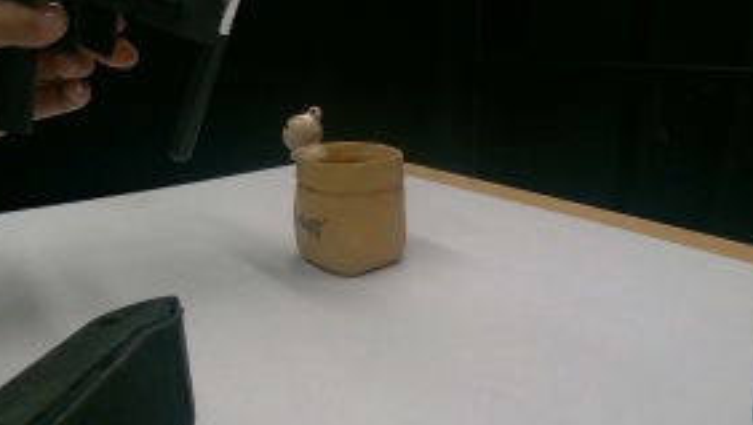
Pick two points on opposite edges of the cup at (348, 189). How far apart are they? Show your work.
Physical size ≈ 7.3 cm
Edge pixels: (295, 196), (401, 184)
Size in pixels = √((401 - 295)² + (196 - 184)²) = 107 px
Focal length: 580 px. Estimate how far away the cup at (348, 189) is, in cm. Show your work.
Distance = focal length · physical size / size in pixels = 580 · 7.3 / 107 = 39.6 cm
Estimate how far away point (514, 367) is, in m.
0.288
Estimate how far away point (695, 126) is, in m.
1.518
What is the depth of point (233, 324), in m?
0.333
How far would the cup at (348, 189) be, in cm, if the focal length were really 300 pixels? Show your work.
Distance = focal length · physical size / size in pixels = 300 · 7.3 / 107 = 20.5 cm
